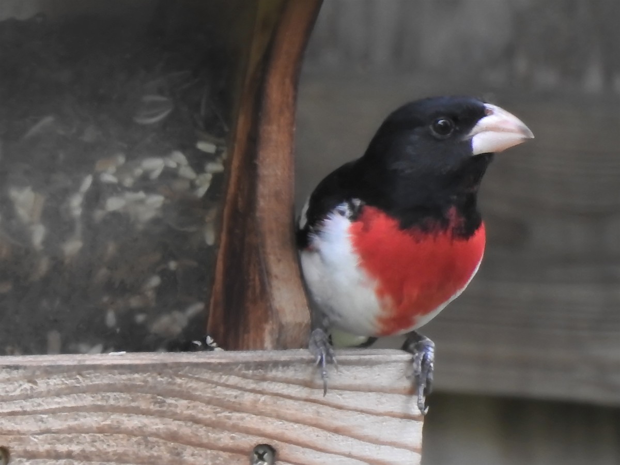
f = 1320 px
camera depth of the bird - 47.8 cm
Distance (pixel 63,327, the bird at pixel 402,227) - 12.5 cm
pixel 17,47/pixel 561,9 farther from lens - Pixel 561,9
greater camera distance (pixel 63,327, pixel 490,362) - Pixel 490,362
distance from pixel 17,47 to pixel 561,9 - 22.0 cm
